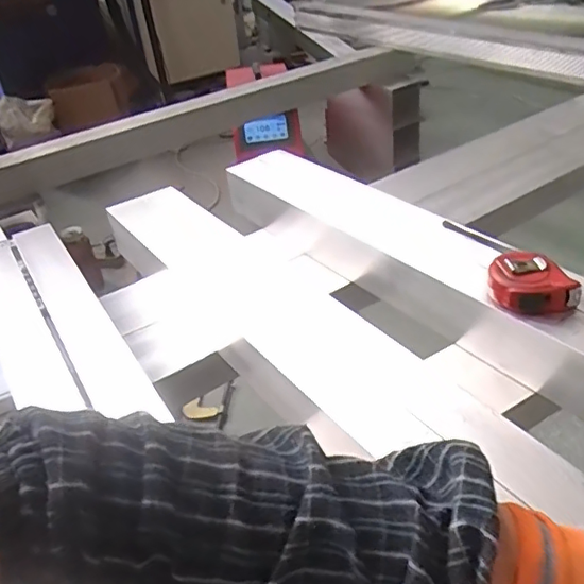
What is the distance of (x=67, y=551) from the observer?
0.258m

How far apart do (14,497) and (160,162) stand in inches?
79.94

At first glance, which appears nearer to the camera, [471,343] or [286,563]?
[286,563]

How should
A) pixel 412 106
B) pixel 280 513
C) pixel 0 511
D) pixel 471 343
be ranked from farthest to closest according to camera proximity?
pixel 412 106
pixel 471 343
pixel 280 513
pixel 0 511

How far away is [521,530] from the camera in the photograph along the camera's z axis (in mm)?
300

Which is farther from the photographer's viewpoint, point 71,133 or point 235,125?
point 235,125

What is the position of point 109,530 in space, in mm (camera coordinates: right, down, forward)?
(-78, 101, 262)

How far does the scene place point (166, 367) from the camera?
67.2 cm

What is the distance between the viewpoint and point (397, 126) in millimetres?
2240

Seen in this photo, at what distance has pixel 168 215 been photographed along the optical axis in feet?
2.790

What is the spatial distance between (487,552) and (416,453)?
0.254 ft

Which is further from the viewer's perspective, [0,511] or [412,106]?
[412,106]

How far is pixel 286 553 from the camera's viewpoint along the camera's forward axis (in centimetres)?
27.6

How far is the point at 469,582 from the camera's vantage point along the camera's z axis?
272 millimetres

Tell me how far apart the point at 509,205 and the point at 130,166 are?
146.6 cm

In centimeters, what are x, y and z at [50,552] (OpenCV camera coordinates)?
(-10.1, 10.9, 25.7)

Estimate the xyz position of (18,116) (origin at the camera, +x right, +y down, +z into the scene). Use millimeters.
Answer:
(-1131, -728, 2535)

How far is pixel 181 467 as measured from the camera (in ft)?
0.944

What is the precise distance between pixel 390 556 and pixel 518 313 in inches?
13.19

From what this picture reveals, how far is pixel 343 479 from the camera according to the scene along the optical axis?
313mm

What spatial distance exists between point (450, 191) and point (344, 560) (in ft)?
2.383

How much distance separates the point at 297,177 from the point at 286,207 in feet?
0.186

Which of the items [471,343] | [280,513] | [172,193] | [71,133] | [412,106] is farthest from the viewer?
[412,106]
